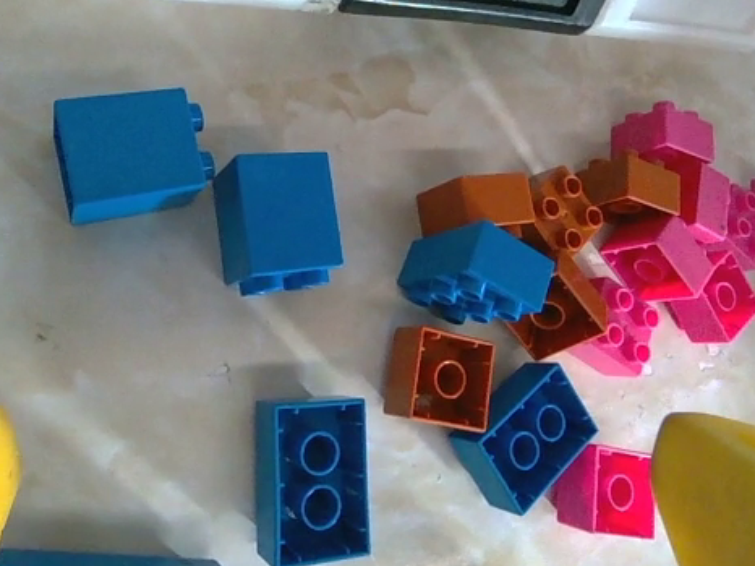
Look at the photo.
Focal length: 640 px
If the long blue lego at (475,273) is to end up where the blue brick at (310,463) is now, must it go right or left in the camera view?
left
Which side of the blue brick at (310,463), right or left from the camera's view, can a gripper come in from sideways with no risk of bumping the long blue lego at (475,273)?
left
